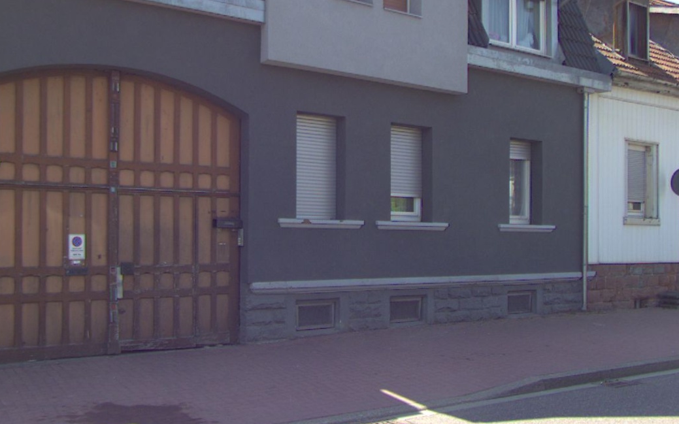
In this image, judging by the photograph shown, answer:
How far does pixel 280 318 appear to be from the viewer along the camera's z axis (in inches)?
359

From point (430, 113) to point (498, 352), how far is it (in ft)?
13.8

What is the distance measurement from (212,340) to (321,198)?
266 centimetres

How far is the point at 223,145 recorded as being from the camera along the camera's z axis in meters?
8.93

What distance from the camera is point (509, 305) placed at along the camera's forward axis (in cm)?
1220

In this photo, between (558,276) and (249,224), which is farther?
(558,276)

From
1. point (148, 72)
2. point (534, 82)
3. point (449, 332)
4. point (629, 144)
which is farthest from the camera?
point (629, 144)

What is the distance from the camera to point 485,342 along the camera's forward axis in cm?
892

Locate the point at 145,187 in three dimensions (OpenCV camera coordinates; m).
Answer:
(-2.54, -0.31, 8.19)

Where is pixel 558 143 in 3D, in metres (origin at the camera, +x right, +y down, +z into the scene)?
(4.14, -1.25, 12.91)

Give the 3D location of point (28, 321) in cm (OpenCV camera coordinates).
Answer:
(-372, 126, 732)

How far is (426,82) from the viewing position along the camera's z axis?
10.7m

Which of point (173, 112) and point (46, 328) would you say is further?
point (173, 112)

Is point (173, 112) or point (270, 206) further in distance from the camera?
point (270, 206)

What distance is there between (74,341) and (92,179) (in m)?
1.93

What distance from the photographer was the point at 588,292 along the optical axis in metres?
13.5

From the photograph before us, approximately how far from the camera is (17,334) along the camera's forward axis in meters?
7.21

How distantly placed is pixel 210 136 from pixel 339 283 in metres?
2.87

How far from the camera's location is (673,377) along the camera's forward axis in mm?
7780

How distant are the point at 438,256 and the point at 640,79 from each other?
647 centimetres

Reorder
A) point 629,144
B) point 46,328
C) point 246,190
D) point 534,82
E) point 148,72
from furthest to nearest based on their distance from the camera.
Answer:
point 629,144 → point 534,82 → point 246,190 → point 148,72 → point 46,328

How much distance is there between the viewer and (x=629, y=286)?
1430 cm

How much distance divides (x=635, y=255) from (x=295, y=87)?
29.8 ft
